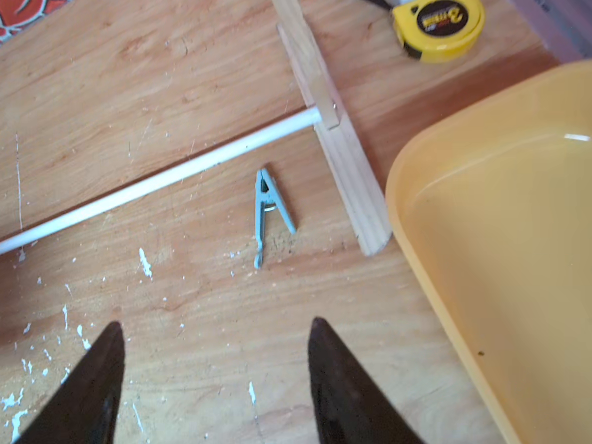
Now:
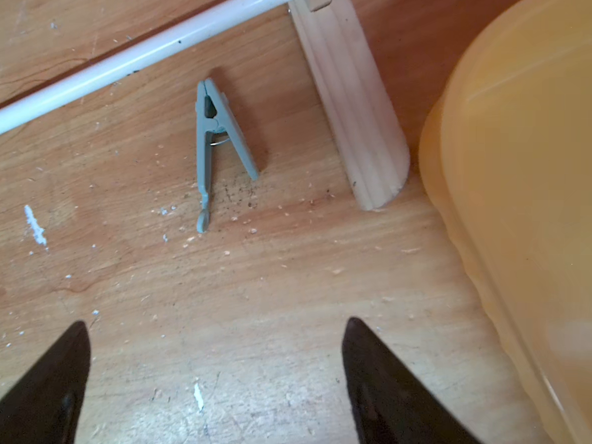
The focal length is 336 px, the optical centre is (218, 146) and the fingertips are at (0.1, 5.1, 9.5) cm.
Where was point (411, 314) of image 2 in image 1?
[403, 333]
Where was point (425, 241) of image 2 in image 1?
[410, 280]
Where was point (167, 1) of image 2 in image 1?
[239, 122]
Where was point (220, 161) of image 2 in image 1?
[271, 221]
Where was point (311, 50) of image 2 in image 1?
[328, 153]
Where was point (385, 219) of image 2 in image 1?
[382, 264]
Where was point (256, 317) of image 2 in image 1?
[294, 332]
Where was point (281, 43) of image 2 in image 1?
[310, 147]
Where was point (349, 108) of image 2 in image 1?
[353, 188]
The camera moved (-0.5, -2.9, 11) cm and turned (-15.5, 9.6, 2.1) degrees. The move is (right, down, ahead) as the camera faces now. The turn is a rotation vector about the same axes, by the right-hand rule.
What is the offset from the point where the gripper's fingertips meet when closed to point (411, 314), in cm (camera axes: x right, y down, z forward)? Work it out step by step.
Match in image 1: (403, 333)
Lens distortion: small
Without the rotation = (403, 333) rotated by (15.5, -9.6, -2.1) degrees = (326, 214)
Disparity in y = 214 - 314 = -100 px
Pixels from centre = 214 - 146 = 68 px
Depth = (focal length · move down - pixels from centre · move ahead) / disparity = (336 · (-2.9) - 68 · 11) / (-100) = (-974.4 - 748) / (-100) = -1722.4 / (-100) = 17.2 cm
Right of the camera ≈ 9.9 cm
Down from the camera ≈ 8.0 cm
Offset = (right, down, depth) - fingertips = (9.9, 8.0, 17.2) - (0.1, 5.1, 9.5) = (9.8, 2.9, 7.7) cm
Between the fingers? no
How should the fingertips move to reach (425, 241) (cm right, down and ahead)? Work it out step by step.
Match in image 1: (410, 280)
Lens distortion: small
Without the rotation = (410, 280) rotated by (15.5, -9.6, -2.1) degrees = (335, 172)
Disparity in x = 335 - 425 = -90 px
Pixels from centre = 335 - 218 = 117 px
Depth = (focal length · move right - pixels from centre · move ahead) / disparity = (336 · (-0.5) - 117 · 11) / (-90) = (-168 - 1287) / (-90) = -1455 / (-90) = 16.2 cm
Right of the camera ≈ 10.0 cm
Down from the camera ≈ 4.3 cm
Offset = (right, down, depth) - fingertips = (10.0, 4.3, 16.2) - (0.1, 5.1, 9.5) = (9.9, -0.8, 6.7) cm
Between the fingers? no
